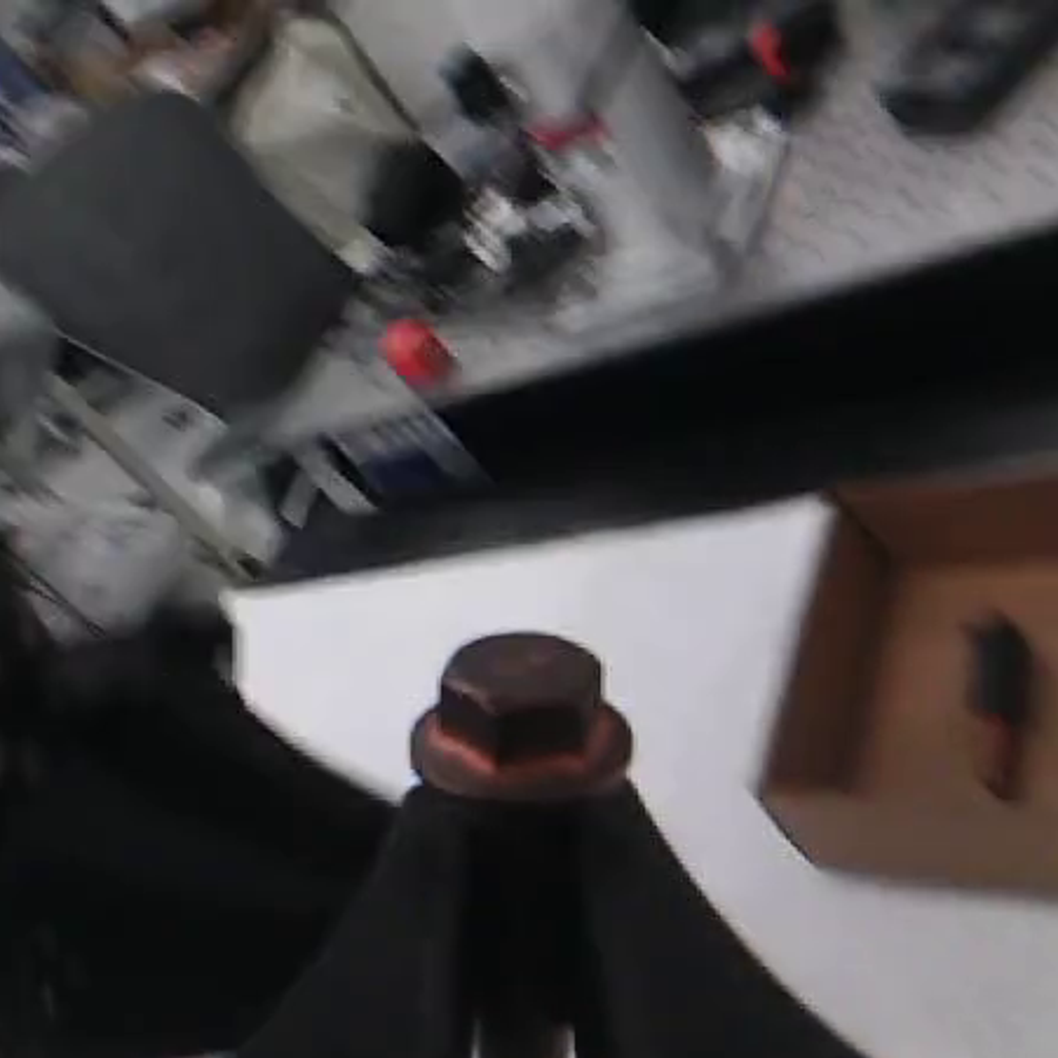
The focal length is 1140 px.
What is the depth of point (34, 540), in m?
3.143
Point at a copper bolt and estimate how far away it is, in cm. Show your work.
Position in the image: (524, 728)
Edges: (521, 634), (521, 798)
Size in the image = 798 - 634 = 164 px
Actual size: about 1.4 cm
Depth = focal length * actual size / size in the image = 1140 * 1.4 / 164 = 9.7 cm
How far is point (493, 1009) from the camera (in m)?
0.105
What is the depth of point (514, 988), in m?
0.103
